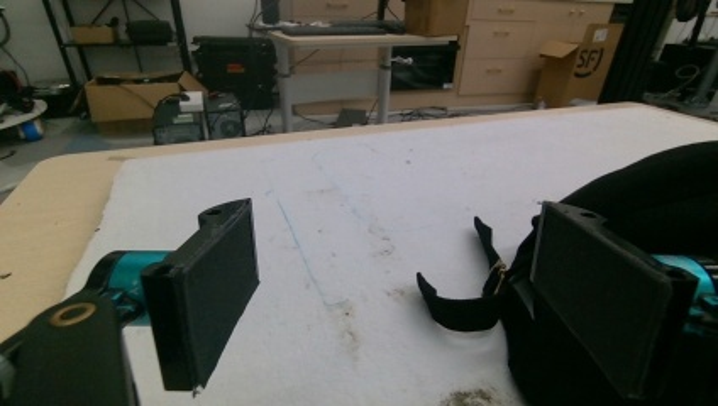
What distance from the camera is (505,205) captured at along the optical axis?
0.315m

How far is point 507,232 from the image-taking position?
27.9cm

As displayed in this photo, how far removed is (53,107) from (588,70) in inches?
150.59

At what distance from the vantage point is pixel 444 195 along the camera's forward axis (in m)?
0.328

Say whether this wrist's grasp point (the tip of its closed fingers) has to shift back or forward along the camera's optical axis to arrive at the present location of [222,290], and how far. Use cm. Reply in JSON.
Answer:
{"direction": "back", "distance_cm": 3.3}

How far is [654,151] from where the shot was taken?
44.3 centimetres

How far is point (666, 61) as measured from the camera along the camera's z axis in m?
3.257

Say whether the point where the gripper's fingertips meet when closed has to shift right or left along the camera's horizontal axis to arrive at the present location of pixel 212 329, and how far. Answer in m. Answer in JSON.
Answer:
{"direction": "left", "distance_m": 0.040}

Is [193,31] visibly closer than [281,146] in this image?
No

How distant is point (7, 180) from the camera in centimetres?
171.9

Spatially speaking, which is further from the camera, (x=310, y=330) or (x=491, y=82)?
(x=491, y=82)

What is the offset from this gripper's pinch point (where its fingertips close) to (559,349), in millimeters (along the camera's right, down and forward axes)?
(76, 56, 43)

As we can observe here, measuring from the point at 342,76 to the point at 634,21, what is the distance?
1.264 meters

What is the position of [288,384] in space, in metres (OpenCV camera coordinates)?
(-0.032, 0.083, 0.168)

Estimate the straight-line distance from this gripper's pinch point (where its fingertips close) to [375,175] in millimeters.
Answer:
250

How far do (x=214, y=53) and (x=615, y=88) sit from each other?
233.8 centimetres

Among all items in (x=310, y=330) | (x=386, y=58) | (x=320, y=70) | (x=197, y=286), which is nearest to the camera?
(x=197, y=286)

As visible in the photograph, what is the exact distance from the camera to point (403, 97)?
2925mm

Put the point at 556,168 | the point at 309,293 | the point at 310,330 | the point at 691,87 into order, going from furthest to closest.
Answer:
the point at 691,87 > the point at 556,168 > the point at 309,293 > the point at 310,330

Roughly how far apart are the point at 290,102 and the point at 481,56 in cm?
185.7

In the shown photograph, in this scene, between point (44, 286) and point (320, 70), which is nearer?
point (44, 286)

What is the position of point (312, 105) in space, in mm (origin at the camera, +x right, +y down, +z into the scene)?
(-346, -717, 2712)

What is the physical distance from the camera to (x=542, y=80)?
301.7cm

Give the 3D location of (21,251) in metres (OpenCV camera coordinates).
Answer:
(-0.245, 0.035, 0.265)

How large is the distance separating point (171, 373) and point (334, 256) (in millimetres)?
181

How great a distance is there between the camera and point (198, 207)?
300 millimetres

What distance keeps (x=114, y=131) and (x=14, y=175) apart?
2.101ft
